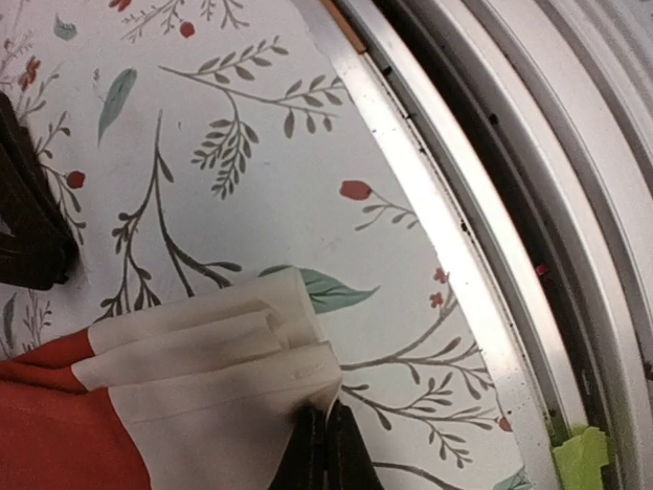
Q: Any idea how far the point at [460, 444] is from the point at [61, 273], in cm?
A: approx. 13.9 centimetres
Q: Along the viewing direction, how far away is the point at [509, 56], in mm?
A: approx. 96 millimetres
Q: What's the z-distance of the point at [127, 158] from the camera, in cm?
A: approx. 10.9 centimetres
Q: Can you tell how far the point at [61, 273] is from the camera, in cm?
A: approx. 9.5 centimetres
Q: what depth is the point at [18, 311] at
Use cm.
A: approx. 11.3 centimetres
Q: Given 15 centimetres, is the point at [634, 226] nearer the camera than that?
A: yes
